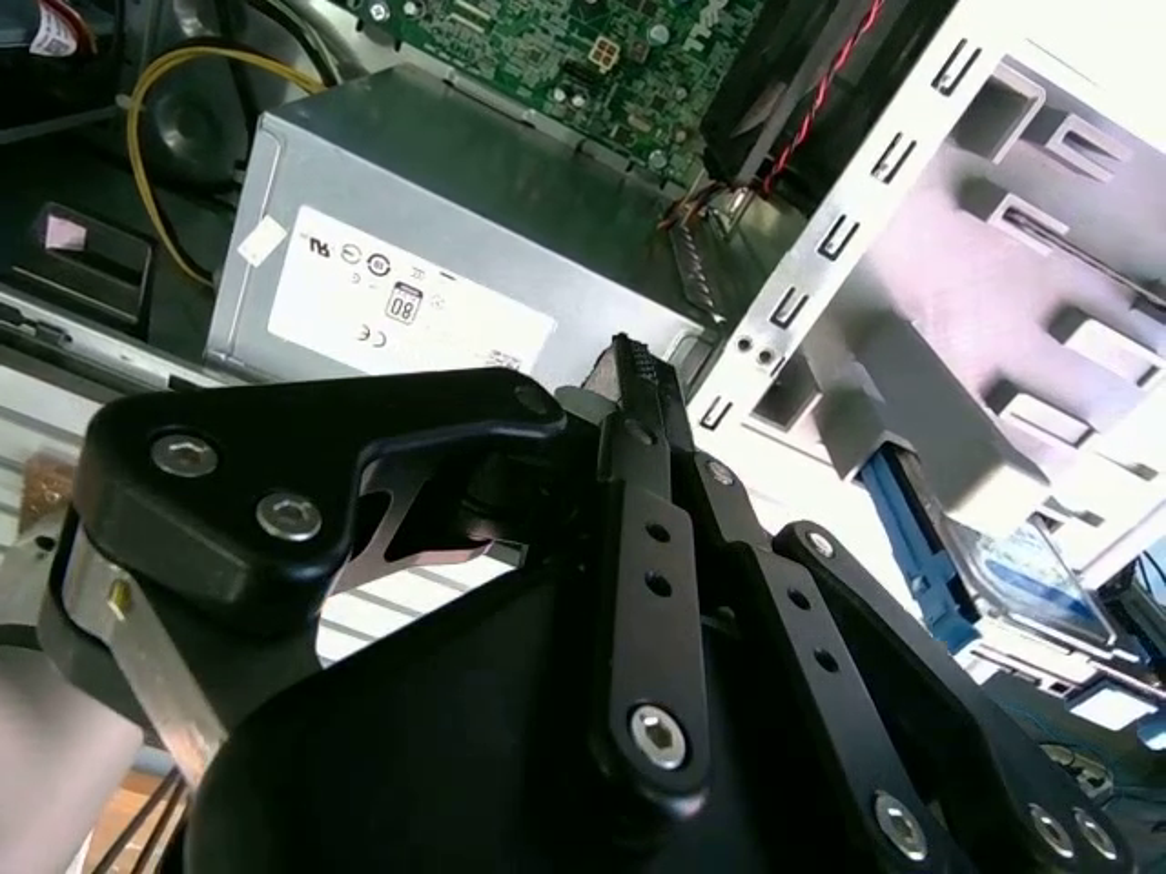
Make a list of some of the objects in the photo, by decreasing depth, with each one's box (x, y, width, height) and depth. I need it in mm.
green circuit board: [372, 0, 391, 186]; 304 mm
yellow cable: [128, 46, 196, 242]; 272 mm

